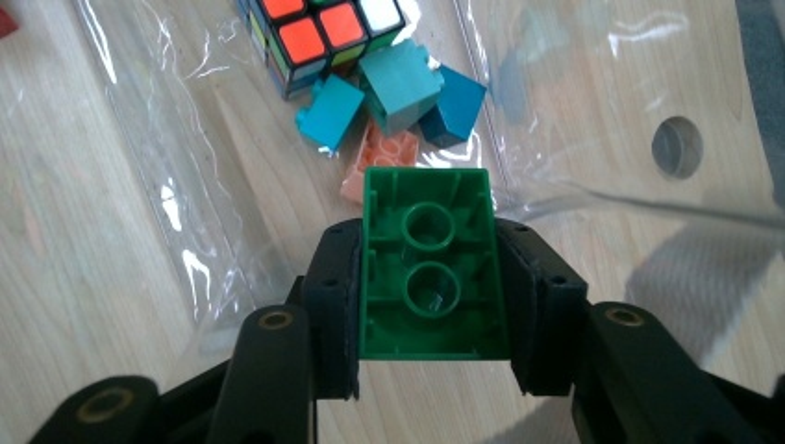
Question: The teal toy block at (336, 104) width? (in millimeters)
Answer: 20mm

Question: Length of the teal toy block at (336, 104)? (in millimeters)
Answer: 32mm

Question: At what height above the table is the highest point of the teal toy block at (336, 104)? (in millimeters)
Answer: 34mm

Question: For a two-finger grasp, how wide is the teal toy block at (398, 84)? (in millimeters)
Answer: 34mm

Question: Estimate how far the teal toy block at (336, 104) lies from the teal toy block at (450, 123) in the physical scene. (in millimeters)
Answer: 60mm

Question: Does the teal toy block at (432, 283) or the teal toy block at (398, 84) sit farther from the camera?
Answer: the teal toy block at (398, 84)

